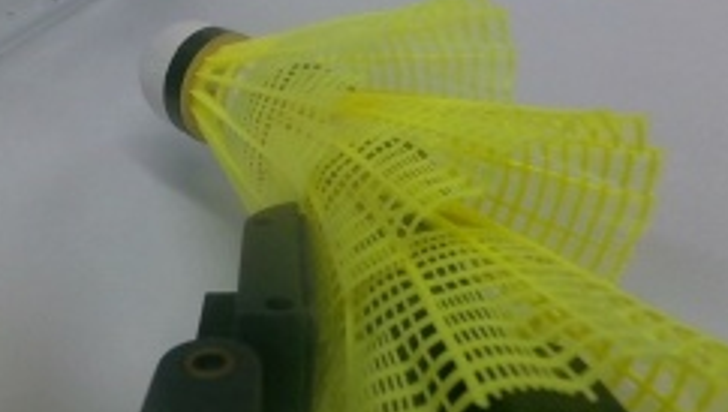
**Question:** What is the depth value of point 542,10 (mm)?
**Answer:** About 211mm.

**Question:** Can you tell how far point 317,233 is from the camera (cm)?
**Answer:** About 9.4cm.

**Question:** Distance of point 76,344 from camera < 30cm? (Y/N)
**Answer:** Y.

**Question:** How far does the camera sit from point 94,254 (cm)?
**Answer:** About 14.5cm.

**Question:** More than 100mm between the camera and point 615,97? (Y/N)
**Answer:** Y.

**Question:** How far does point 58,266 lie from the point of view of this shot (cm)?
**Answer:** About 14.2cm.

